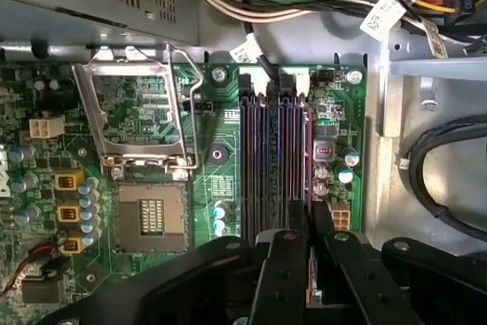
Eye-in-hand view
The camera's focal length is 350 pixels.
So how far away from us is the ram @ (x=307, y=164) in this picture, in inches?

That's 7.4 inches.

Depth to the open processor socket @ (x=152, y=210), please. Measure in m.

It's about 0.197 metres away.

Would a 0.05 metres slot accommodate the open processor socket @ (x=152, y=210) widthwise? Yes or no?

Yes.

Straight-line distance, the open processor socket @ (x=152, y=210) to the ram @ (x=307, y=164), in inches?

Just about 3.6 inches.

